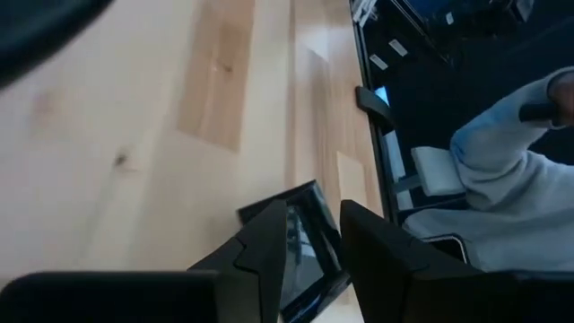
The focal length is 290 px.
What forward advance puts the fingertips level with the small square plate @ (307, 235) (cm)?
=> 3.7 centimeters
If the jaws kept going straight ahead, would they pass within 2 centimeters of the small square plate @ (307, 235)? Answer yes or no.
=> no
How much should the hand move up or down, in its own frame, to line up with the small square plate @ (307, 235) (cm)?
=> down 3.4 centimeters
